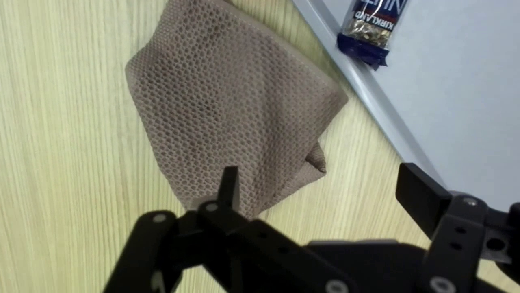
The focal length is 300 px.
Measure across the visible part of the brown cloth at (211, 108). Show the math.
True size ≈ 19.1 cm
Opposite edges: (133, 56), (318, 178)
Size in the image = √((318 - 133)² + (178 - 56)²) = 222 px
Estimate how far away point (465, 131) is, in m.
0.265
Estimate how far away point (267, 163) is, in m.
0.236
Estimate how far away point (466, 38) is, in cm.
24.0
